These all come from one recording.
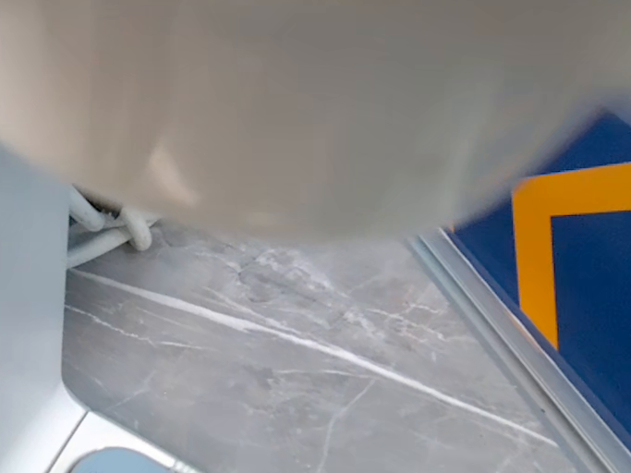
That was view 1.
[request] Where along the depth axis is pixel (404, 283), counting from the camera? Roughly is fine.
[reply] around 0.28 m
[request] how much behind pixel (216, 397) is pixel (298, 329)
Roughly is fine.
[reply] around 0.04 m
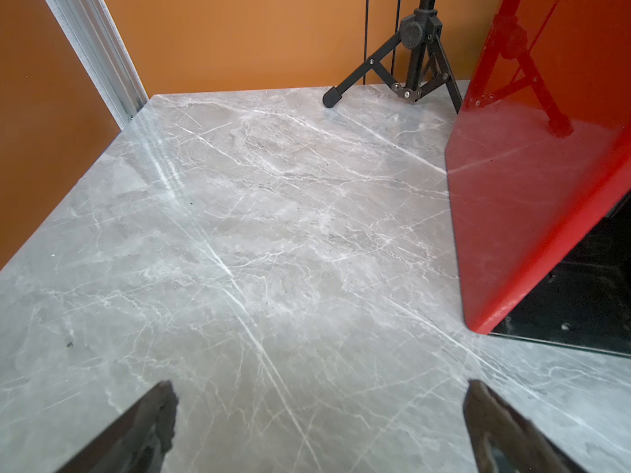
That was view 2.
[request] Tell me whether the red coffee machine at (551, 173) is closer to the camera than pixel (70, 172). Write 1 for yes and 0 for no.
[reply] 1
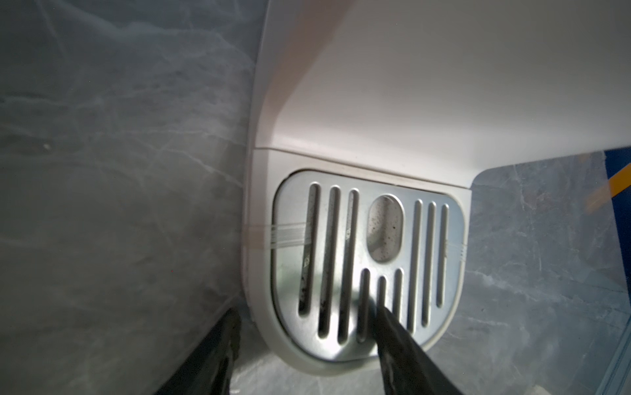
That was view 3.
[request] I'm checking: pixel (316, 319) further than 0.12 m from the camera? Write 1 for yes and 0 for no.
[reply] 0
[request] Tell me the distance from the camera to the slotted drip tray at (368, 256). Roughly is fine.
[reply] around 0.09 m
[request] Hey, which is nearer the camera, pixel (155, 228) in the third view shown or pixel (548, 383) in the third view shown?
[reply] pixel (155, 228) in the third view shown
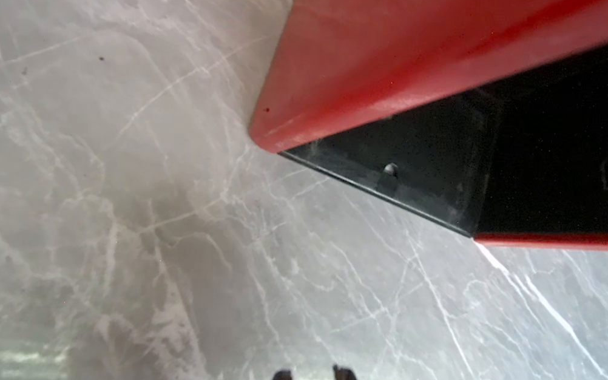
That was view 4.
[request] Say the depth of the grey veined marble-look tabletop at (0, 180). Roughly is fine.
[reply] around 0.12 m
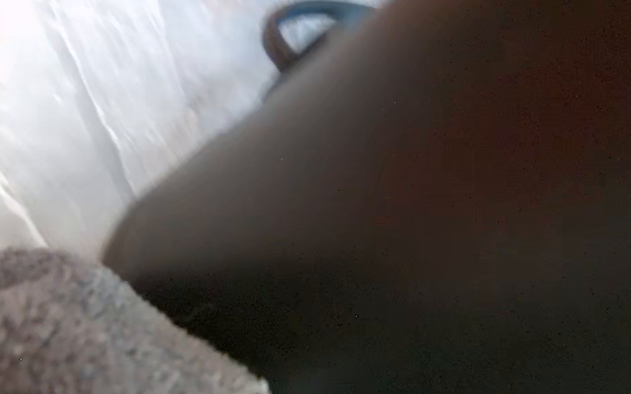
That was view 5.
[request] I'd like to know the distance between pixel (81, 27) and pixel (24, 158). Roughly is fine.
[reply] around 0.05 m
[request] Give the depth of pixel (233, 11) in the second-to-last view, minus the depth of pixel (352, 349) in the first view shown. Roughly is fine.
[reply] -0.11 m
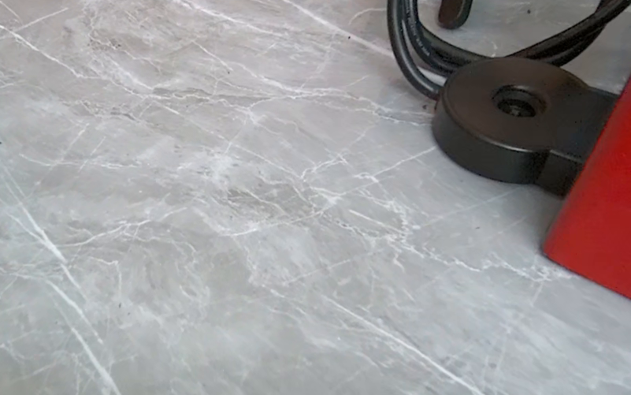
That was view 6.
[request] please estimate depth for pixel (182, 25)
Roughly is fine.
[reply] around 0.33 m
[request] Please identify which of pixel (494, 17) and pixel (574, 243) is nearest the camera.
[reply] pixel (574, 243)
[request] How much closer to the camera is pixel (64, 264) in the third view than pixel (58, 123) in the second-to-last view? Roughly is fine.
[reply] 0.05 m
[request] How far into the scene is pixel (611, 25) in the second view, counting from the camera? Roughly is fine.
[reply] around 0.09 m
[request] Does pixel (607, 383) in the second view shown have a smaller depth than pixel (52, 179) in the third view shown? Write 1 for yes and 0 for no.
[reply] 0
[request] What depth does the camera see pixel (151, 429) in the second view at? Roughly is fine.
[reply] around 0.08 m
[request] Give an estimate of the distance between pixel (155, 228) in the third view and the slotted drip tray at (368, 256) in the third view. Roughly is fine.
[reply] around 0.09 m
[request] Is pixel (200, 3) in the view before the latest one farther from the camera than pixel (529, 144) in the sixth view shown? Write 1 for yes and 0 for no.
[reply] 0
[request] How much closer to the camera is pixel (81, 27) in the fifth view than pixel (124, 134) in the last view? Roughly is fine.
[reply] 0.12 m
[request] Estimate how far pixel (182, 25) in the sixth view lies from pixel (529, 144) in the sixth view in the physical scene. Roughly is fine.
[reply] around 0.21 m
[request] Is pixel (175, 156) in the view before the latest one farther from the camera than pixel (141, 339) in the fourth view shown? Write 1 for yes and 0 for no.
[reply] 1
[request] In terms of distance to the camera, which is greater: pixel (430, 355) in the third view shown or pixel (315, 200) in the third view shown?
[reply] pixel (430, 355) in the third view shown
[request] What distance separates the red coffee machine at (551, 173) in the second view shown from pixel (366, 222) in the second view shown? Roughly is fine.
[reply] around 0.14 m
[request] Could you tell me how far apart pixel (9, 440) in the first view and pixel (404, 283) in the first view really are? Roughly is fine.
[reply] around 0.18 m
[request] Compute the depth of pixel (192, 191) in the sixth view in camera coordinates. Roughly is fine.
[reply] around 0.23 m
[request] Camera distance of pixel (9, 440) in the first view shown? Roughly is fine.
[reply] around 0.15 m
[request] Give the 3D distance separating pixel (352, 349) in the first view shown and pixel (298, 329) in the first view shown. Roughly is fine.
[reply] around 0.02 m
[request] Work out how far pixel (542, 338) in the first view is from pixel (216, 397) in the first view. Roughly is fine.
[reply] around 0.21 m
